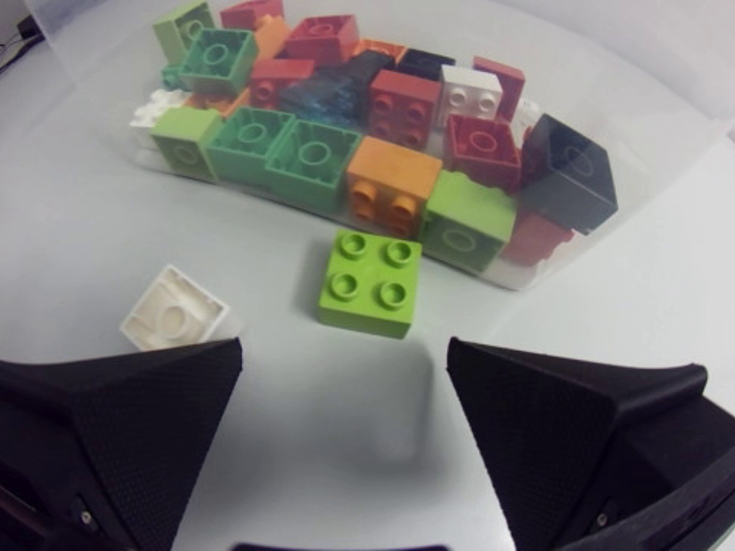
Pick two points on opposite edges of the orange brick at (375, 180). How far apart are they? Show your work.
Physical size ≈ 2.8 cm
Edge pixels: (348, 170), (425, 200)
Size in the image = √((425 - 348)² + (200 - 170)²) = 83 px
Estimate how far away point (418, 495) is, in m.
0.098
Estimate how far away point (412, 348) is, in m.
0.125
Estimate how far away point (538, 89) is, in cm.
6.1
